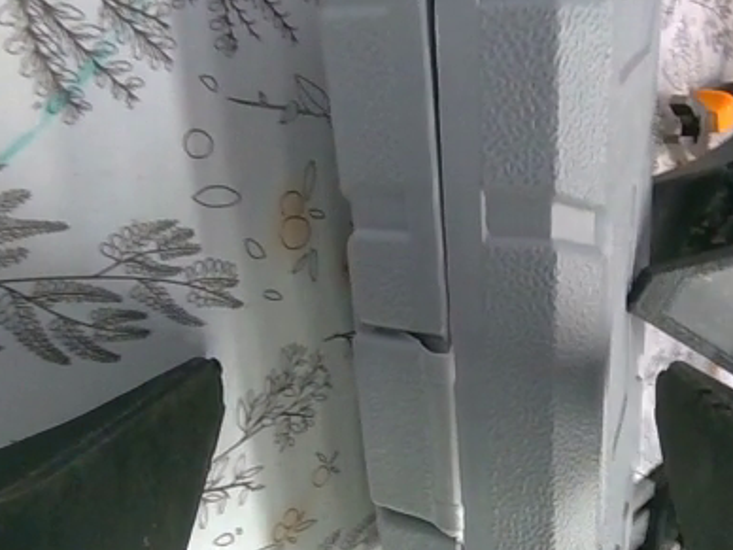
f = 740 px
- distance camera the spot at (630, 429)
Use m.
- about 0.210 meters
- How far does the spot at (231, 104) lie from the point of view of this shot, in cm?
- about 14.8 centimeters
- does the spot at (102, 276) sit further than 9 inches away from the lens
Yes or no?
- no
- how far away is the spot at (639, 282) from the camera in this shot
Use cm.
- about 18.7 centimeters
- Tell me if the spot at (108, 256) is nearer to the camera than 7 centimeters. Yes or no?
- no
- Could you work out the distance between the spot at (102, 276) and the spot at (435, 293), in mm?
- about 58 millimeters
